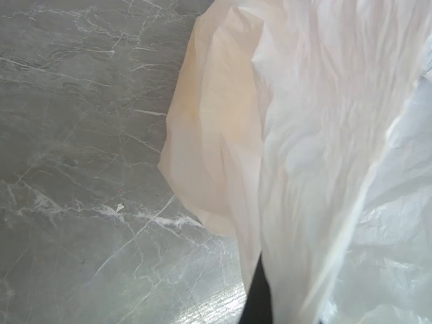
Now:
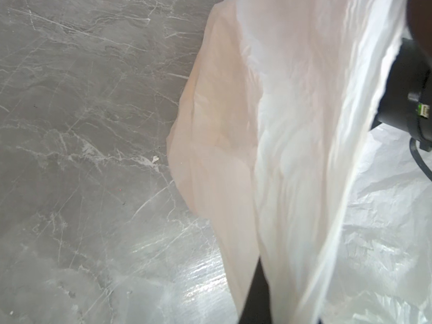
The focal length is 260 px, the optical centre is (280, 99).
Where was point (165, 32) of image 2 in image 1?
[131, 64]
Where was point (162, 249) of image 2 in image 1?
[128, 312]
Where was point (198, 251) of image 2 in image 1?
[170, 312]
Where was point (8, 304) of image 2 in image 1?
out of view
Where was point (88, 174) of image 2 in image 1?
[41, 230]
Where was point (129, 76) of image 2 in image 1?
[91, 115]
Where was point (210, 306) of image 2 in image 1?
out of view
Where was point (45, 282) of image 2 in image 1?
out of view
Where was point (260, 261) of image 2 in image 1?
on the gripper
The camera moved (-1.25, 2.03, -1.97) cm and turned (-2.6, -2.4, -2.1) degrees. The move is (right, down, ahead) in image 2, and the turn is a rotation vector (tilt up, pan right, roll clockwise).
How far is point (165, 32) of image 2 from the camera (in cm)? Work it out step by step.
In image 1: (131, 64)
Lens distortion: small
With the camera's turn undone = (131, 64) rotated by (2.6, 2.4, 2.1) degrees = (146, 48)
Shift in x = 146 − 165 = -19 px
Pixels from centre = 146 − 280 = -134 px
Depth = (focal length × move right − pixels from centre × move ahead) ÷ shift = (260 × (-1.25) − (-134) × (-1.97)) ÷ (-19) = (-325 − 263.98) ÷ (-19) = -588.98 ÷ (-19) = 31.0 cm
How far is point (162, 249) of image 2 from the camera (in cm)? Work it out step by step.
In image 1: (128, 312)
Lens distortion: small, but non-square pixels can throw off triangulation
Depth ≈ 27.3 cm
